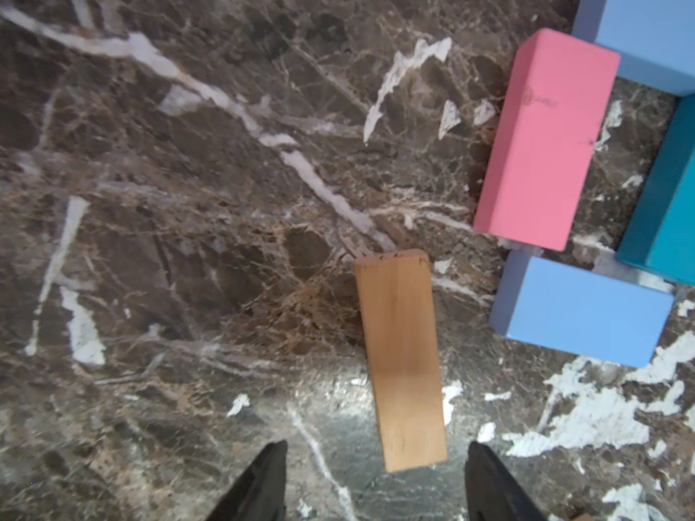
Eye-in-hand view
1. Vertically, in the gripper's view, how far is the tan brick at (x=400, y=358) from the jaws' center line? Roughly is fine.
up 1 cm
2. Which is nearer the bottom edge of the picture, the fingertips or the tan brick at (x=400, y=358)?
the fingertips
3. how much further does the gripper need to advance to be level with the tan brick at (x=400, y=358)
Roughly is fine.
3 cm
